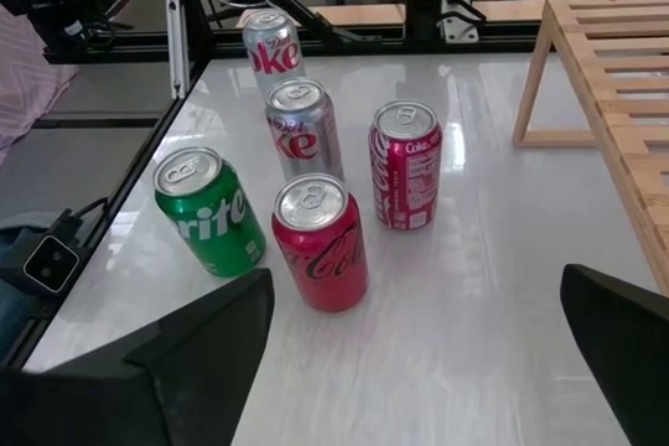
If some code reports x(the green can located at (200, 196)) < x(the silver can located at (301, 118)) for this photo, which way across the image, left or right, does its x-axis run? right
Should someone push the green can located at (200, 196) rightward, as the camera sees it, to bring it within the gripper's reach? yes
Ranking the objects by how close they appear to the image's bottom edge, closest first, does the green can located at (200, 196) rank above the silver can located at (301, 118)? yes
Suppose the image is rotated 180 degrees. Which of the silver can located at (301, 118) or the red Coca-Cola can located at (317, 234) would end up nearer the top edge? the red Coca-Cola can
